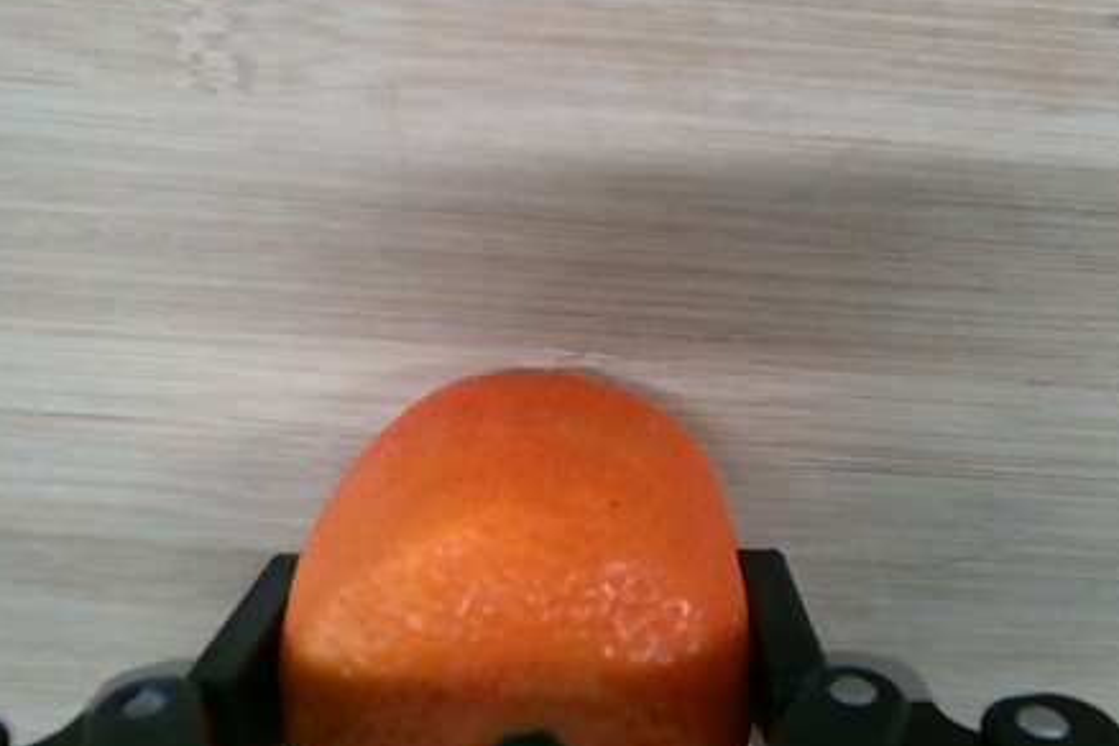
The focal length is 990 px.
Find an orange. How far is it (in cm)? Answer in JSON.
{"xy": [514, 662], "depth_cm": 11.7}
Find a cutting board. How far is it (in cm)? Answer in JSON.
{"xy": [984, 215], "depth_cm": 15.6}
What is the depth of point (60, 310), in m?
0.162
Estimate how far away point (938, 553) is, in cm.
17.5
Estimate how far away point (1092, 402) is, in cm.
16.5
